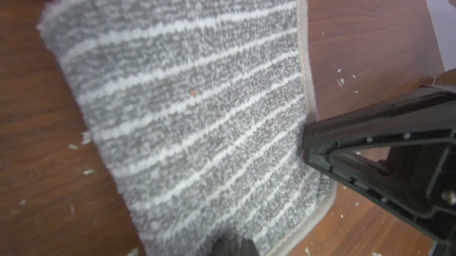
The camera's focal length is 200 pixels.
Aligning the claw with the cloth near <184, 59> in the tool frame takes 21 millimetres left and 72 millimetres up.
Measured along the approach axis, the fingertips are short of the cloth near <184, 59> by 25 millimetres.
